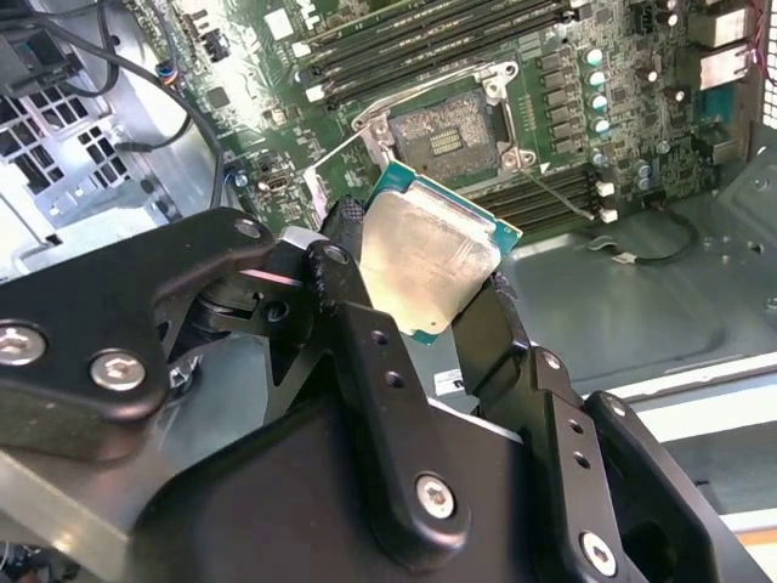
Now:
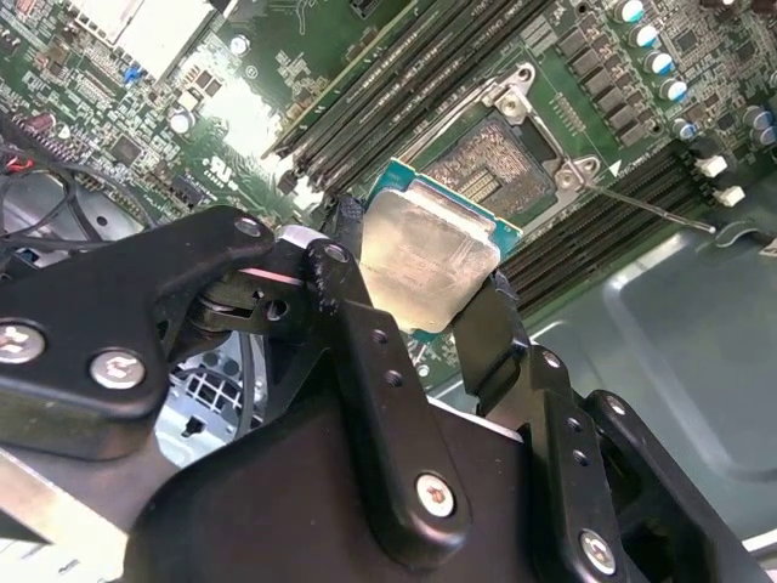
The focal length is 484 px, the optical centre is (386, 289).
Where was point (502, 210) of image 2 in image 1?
[457, 167]
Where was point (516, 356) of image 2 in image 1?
on the gripper
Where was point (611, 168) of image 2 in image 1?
[541, 165]
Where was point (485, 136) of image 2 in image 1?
[466, 104]
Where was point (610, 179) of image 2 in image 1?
[538, 173]
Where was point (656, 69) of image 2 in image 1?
[594, 106]
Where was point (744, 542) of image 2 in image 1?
hidden
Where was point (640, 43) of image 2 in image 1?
[591, 82]
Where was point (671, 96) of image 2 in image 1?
[597, 129]
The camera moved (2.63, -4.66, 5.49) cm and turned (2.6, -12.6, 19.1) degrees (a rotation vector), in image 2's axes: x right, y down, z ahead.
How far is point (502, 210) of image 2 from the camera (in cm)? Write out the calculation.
In image 1: (457, 167)
Lens distortion: small
With the camera's turn undone = (457, 167) rotated by (-2.6, 12.6, -19.1) degrees = (524, 149)
Shift in y = 149 - 210 = -61 px
Pixels from centre = 149 - 289 = -140 px
Depth = (focal length * move down - pixels from centre * move ahead) / shift = (484 * (-4.66) - (-140) * 5.49) / (-61) = (-2255.44 - (-768.6)) / (-61) = -1486.84 / (-61) = 24.4 cm
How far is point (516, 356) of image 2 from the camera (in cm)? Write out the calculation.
In image 1: it moves with the camera, so can't triangulate
Depth by eye ≈ 12.4 cm
